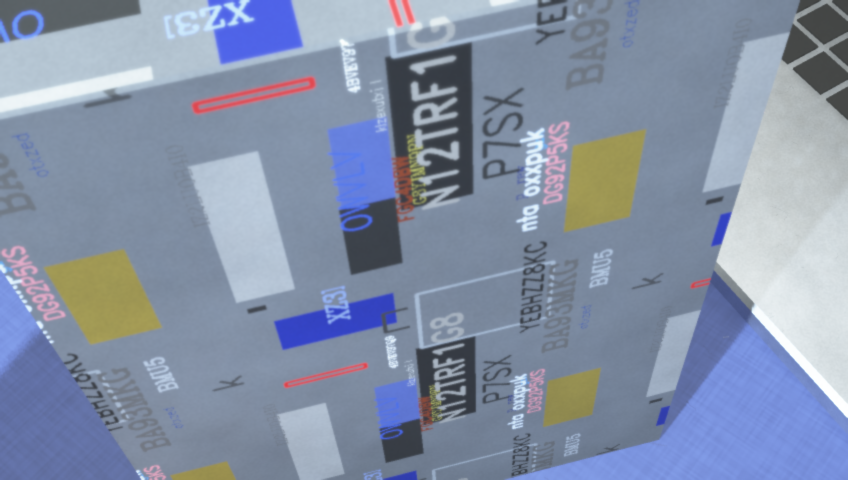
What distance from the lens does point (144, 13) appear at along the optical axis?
0.648 ft

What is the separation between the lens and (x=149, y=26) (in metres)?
0.196

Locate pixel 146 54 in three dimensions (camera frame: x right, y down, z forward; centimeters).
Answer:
(-4.7, -3.1, 19.2)

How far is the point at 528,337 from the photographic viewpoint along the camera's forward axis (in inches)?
11.73

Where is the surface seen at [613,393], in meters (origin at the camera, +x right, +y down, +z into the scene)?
(0.057, 0.046, 0.342)

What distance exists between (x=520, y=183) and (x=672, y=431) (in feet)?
0.580

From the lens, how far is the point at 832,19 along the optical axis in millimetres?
467

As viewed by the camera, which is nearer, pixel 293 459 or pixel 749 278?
pixel 293 459

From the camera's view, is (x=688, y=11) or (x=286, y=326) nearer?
(x=688, y=11)

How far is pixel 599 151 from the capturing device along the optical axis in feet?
0.777

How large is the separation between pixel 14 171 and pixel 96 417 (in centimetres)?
21.7

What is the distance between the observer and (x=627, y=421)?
36.3cm

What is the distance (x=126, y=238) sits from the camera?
22.1cm

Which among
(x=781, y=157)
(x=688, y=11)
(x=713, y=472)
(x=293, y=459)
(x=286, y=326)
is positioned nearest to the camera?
(x=688, y=11)

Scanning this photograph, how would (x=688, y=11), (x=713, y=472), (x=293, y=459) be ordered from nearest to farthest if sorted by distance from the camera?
(x=688, y=11) < (x=293, y=459) < (x=713, y=472)

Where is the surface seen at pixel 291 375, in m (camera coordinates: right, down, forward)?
(-0.033, 0.034, 0.283)

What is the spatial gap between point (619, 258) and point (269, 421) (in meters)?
0.101

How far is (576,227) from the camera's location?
0.850 ft

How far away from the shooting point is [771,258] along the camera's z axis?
407 mm

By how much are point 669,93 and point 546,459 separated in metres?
0.177

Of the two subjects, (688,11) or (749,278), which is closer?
(688,11)

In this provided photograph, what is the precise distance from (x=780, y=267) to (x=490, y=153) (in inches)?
8.33

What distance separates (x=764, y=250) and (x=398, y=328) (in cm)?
18.5
